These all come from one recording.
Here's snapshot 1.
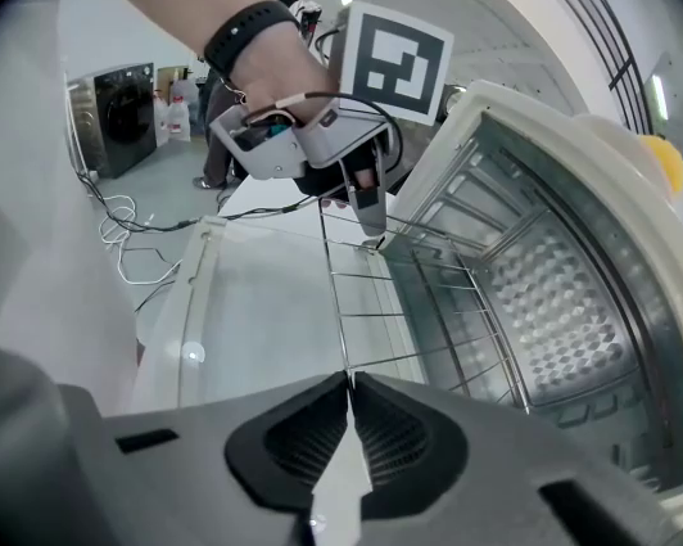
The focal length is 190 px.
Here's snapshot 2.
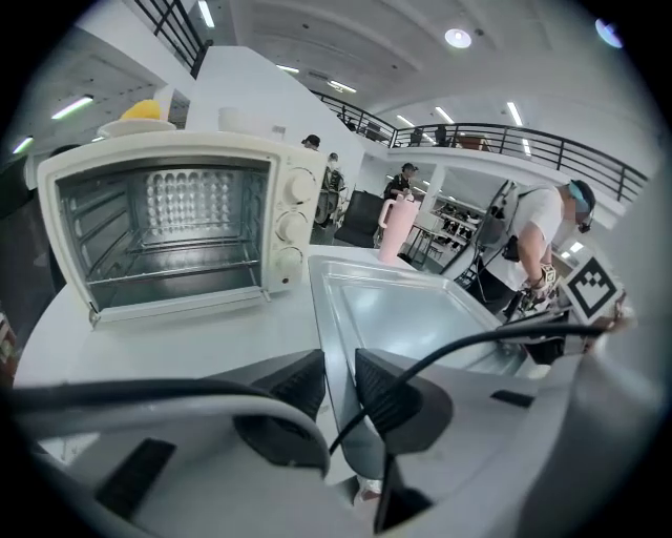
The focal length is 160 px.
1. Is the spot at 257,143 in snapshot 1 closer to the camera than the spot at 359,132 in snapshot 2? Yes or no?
yes
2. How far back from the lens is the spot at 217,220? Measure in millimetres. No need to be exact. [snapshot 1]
186
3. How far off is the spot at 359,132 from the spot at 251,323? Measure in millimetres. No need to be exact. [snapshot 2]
5903
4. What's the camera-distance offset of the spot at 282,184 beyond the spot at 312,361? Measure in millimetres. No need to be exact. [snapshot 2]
109
